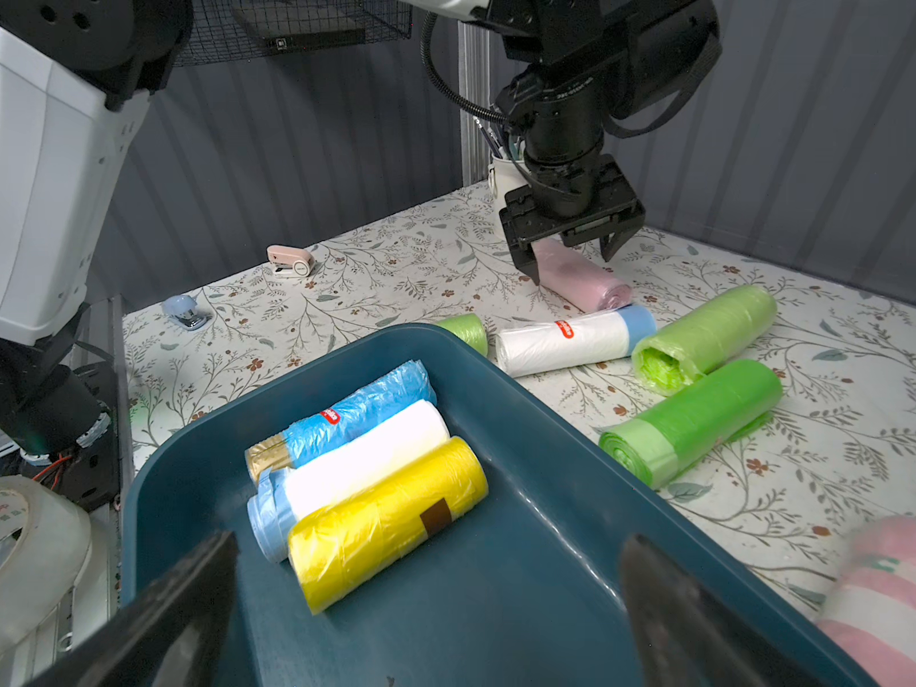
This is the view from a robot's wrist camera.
How far must you still advance to be level with the white roll at <599, 337>?
[A] 12.8 cm
[B] 26.3 cm
Answer: [B] 26.3 cm
Looking down the gripper's axis, how far ahead of the tips is the yellow roll at <354, 537>?
[A] 9.4 cm
[B] 45.4 cm
[C] 20.6 cm
[D] 4.3 cm
Answer: [A] 9.4 cm
Which way to the yellow roll at <354, 537> from the tool tip, left or right?
[A] left
[B] right
Answer: [A] left
What side-to-side motion aligns the claw with the white roll at <599, 337>?
[A] right by 15.5 cm
[B] left by 15.5 cm
Answer: [A] right by 15.5 cm
